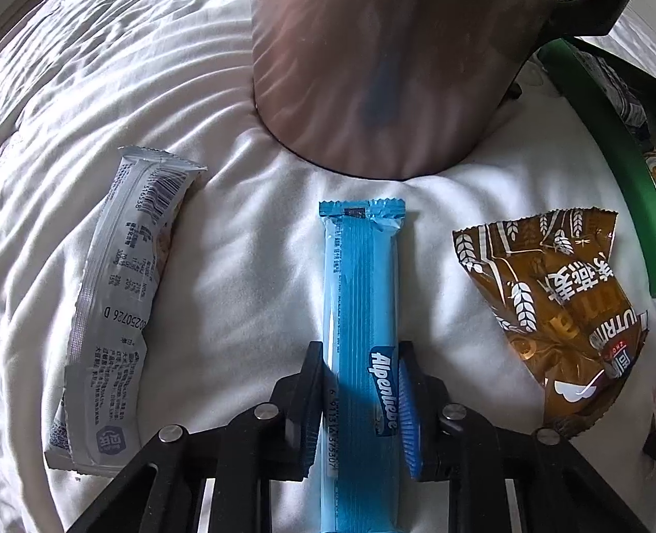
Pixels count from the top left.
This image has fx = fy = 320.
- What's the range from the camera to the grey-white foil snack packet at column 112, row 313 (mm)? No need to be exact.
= 97
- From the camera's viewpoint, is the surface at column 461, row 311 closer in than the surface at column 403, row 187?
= yes
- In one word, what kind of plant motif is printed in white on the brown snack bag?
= Wheat
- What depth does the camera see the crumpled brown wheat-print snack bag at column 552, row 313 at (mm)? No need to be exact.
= 92
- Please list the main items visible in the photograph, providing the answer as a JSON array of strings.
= ["silver-white snack packet", "blue wrapped bar", "brown snack bag", "metallic rounded container", "green object", "black gripper jaws", "white cloth"]
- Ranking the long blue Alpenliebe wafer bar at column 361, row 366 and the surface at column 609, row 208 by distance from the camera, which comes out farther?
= surface at column 609, row 208
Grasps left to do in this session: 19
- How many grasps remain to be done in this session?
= There are 19 grasps left to do in this session.
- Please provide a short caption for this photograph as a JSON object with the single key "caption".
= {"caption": "A robotic gripper positioned around a blue wrapped bar between two other snack packets on white fabric"}
